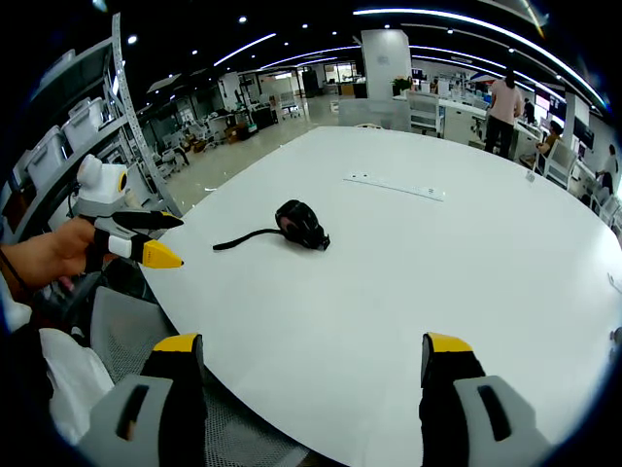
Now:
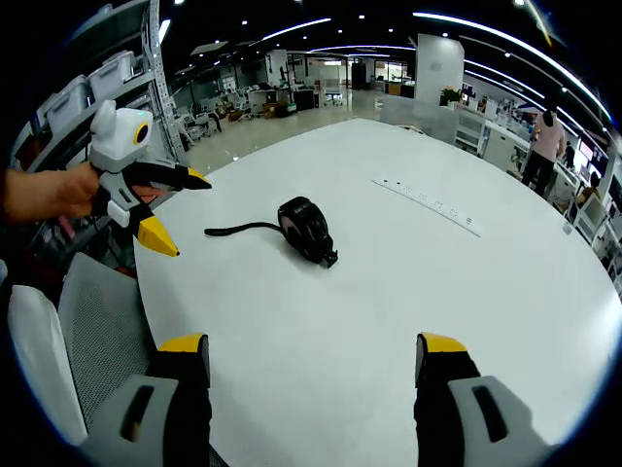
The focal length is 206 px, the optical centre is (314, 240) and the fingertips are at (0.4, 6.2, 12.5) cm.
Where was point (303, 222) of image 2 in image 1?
[299, 217]
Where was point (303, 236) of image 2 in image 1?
[301, 229]
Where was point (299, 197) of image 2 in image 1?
[291, 201]
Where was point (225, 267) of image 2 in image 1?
[238, 272]
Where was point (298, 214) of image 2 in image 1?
[293, 212]
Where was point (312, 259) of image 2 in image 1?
[311, 246]
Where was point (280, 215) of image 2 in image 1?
[278, 217]
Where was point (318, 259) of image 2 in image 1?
[315, 245]
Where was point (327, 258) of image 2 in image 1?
[322, 243]
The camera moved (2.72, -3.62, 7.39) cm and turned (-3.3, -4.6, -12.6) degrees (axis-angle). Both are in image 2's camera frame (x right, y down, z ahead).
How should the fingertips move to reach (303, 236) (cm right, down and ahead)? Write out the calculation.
Match in image 1: (301, 229)
Lens distortion: small
Corrected for the turn = (301, 229) rotated by (3.3, 4.6, 12.6) degrees = (321, 216)
Disparity in y = 216 - 236 = -20 px
Pixels from centre = 216 - 240 = -24 px
Depth = (focal length * move down - pixels from centre * move ahead) / disparity = (206 * (-3.62) - (-24) * 7.39) / (-20) = (-745.72 - (-177.36)) / (-20) = -568.36 / (-20) = 28.4 cm
Right of the camera = (x - centre x) * depth / focal length = (303 - 314) * 28.4 / 206 = -1.5 cm
Down from the camera = (y - centre y) * depth / focal length = (236 - 240) * 28.4 / 206 = -0.6 cm
Offset = (right, down, depth) - fingertips = (-1.5, -0.6, 28.4) - (0.4, 6.2, 12.5) = (-1.9, -6.8, 15.9) cm
Between the fingers? no
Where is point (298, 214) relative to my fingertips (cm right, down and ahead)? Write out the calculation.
Match in image 1: (293, 212)
Lens distortion: small
Corrected for the turn = (293, 212) rotated by (3.3, 4.6, 12.6) degrees = (317, 198)
Disparity in x = 317 - 298 = 19 px
Pixels from centre = 317 - 314 = 3 px
Depth = (focal length * move right - pixels from centre * move ahead) / disparity = (206 * 2.72 - 3 * 7.39) / 19 = (560.32 - 22.17) / 19 = 538.15 / 19 = 28.3 cm
Right of the camera = (x - centre x) * depth / focal length = (298 - 314) * 28.3 / 206 = -2.2 cm
Down from the camera = (y - centre y) * depth / focal length = (214 - 240) * 28.3 / 206 = -3.6 cm
Offset = (right, down, depth) - fingertips = (-2.2, -3.6, 28.3) - (0.4, 6.2, 12.5) = (-2.6, -9.8, 15.8) cm
Between the fingers? no
